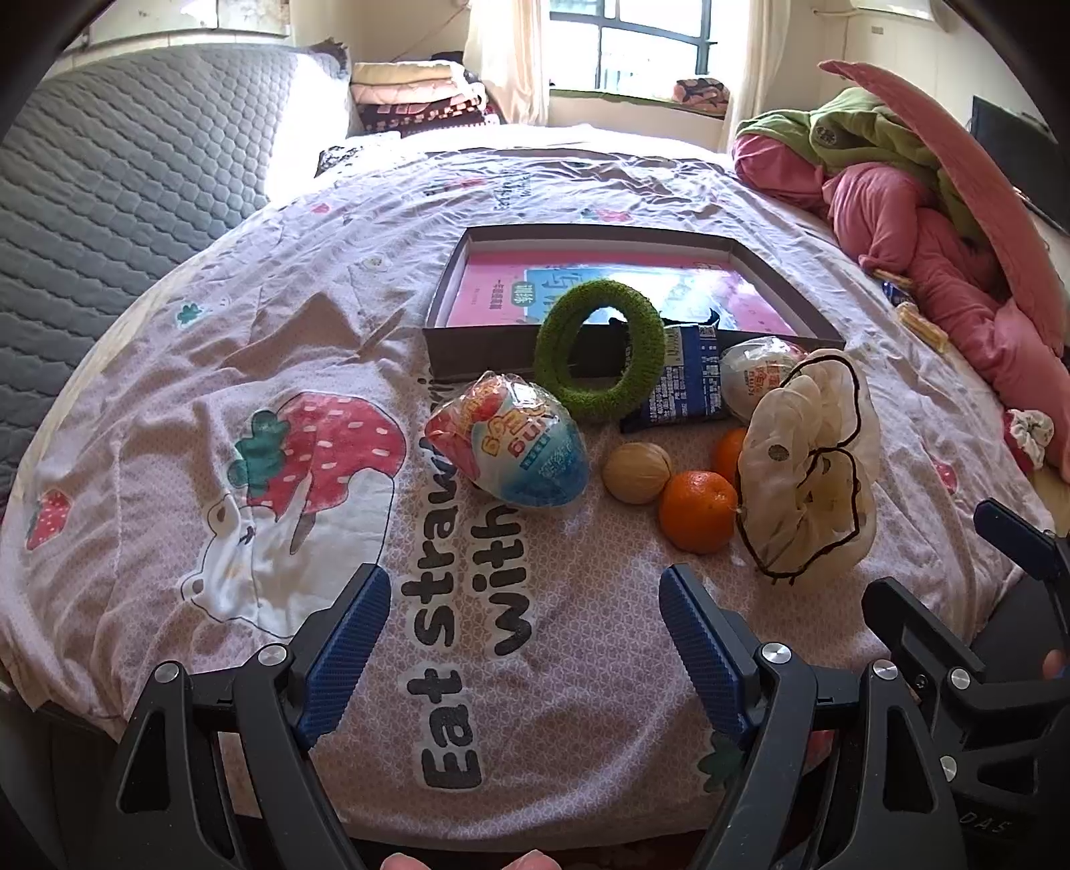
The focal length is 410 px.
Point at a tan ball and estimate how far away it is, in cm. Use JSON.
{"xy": [635, 472], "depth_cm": 18.7}
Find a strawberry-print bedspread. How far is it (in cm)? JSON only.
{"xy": [267, 335], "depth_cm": 29.3}
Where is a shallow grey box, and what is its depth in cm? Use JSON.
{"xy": [447, 349], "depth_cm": 24.3}
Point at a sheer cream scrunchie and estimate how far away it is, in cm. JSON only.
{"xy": [809, 469], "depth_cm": 15.2}
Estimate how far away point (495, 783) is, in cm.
12.2
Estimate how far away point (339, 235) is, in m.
0.42
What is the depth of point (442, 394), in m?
0.24
